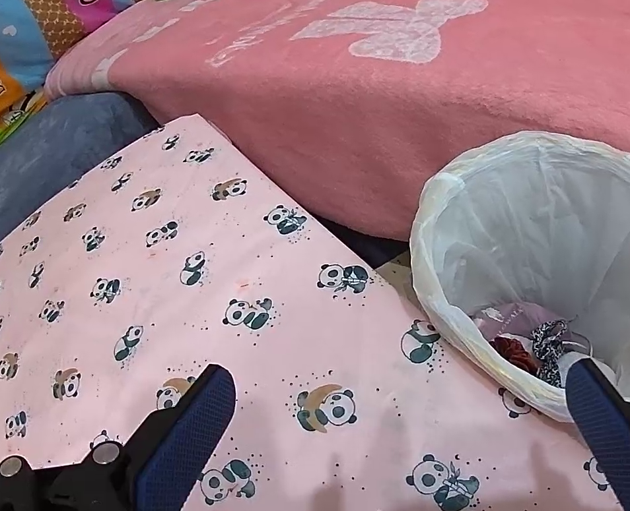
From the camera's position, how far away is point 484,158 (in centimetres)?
29.7

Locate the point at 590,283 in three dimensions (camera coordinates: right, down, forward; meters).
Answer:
(0.286, 0.032, 0.355)

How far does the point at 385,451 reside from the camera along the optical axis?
0.634ft

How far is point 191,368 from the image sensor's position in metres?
0.26

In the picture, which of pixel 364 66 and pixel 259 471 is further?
pixel 364 66

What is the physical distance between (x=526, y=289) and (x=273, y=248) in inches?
11.30

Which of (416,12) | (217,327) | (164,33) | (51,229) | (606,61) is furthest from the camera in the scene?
(164,33)

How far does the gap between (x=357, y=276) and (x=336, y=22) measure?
409 mm

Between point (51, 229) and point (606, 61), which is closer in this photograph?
point (606, 61)

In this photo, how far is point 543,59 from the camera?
0.35 metres

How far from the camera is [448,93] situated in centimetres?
34.7

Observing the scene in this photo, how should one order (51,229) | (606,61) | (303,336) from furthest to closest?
(51,229), (606,61), (303,336)

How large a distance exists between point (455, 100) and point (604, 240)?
0.20 meters

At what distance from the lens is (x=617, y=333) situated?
0.33m

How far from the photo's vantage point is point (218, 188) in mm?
371

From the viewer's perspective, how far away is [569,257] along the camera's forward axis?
14.10 inches

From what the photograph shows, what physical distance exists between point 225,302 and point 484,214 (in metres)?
0.23

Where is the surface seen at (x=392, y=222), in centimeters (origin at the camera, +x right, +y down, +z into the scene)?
(9.4, -4.0, 48.7)

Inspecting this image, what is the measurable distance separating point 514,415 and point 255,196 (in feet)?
0.87

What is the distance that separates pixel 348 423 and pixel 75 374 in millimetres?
219

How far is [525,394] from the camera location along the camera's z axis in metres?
0.18

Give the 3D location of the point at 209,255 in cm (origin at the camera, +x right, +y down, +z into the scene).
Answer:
(-8.5, 0.0, 31.7)

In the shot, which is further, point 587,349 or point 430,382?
point 587,349
